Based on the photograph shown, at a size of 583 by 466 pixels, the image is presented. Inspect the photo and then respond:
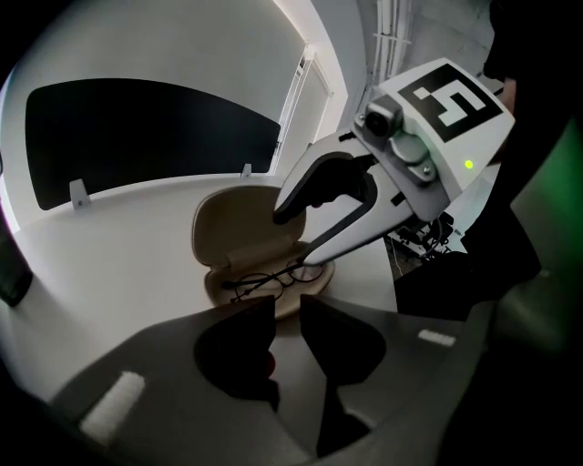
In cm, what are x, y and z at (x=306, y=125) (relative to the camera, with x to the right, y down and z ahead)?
(16.8, -105.1, 115.9)

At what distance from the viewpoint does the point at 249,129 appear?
1.390ft

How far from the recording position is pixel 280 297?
0.147 m

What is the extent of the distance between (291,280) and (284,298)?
1.00 inches

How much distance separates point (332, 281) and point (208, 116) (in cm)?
50.2

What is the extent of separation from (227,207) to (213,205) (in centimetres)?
1.3

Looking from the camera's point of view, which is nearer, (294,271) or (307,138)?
(294,271)

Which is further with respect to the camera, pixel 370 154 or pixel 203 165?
pixel 203 165

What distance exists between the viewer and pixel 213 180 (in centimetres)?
41.1

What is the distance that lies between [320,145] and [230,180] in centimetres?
42.9

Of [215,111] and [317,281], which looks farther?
[215,111]

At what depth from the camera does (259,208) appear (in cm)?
14.4

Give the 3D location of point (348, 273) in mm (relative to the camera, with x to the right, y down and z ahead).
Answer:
(105, 76, 227)

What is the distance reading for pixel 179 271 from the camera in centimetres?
13.6

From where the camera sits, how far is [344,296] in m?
0.182

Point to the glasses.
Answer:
[269, 280]

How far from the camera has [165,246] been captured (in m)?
0.154

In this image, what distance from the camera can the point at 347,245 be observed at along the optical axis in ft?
0.313
